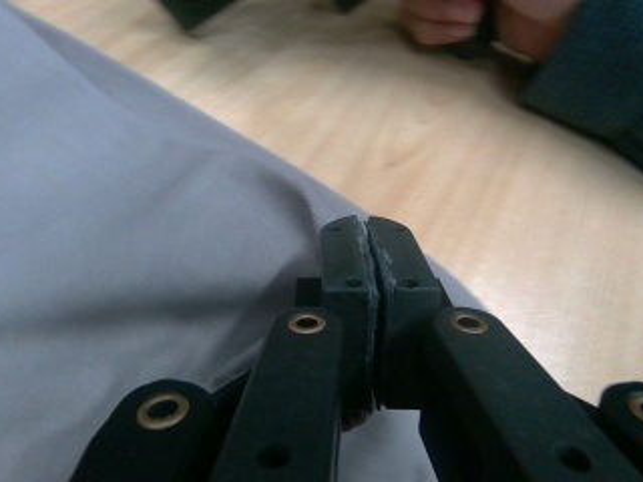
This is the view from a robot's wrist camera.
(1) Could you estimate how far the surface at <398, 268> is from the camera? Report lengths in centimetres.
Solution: 8.2 centimetres
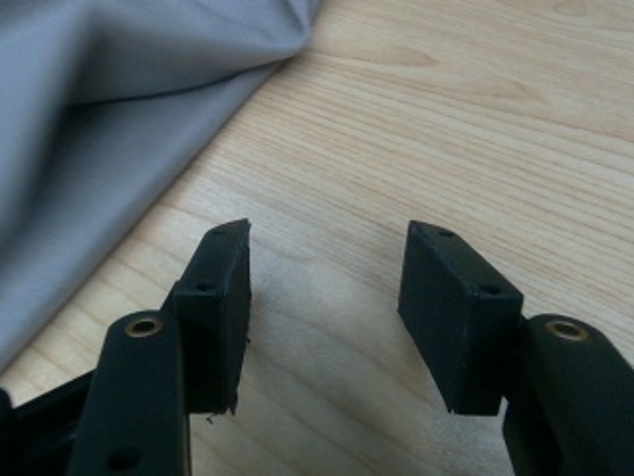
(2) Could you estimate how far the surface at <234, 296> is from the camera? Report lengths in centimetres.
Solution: 7.6 centimetres
